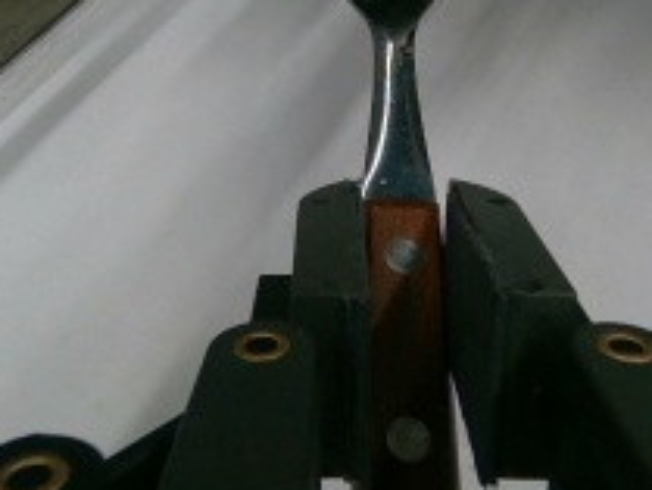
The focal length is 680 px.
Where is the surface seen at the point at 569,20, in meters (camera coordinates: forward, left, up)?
(0.227, -0.084, 0.078)

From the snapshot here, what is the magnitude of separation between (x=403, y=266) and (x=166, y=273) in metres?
0.102

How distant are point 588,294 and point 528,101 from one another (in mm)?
67

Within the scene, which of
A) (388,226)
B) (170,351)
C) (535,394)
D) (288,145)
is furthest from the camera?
(288,145)

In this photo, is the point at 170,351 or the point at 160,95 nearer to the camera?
the point at 170,351

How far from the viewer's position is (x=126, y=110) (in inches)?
8.11

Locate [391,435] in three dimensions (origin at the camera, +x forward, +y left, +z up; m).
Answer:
(0.085, -0.008, -0.023)

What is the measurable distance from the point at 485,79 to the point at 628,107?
46mm

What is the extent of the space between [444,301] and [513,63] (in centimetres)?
15.1

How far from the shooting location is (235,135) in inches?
7.94

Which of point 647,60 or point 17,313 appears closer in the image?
point 17,313

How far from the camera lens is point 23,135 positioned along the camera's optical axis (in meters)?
0.201

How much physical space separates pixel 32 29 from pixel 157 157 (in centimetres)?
6.4

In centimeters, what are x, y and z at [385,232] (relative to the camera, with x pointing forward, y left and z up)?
(9.5, -0.8, 0.2)

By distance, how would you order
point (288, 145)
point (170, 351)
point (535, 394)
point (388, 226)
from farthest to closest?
point (288, 145) → point (170, 351) → point (388, 226) → point (535, 394)

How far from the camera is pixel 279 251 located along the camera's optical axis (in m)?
0.183

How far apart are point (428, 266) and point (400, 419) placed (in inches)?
0.79

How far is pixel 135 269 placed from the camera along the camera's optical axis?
18.0 cm

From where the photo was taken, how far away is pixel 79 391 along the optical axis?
6.47 inches

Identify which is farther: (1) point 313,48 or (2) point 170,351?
(1) point 313,48

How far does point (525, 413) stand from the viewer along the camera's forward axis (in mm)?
73

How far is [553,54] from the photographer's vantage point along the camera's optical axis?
219 mm

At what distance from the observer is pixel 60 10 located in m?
0.221
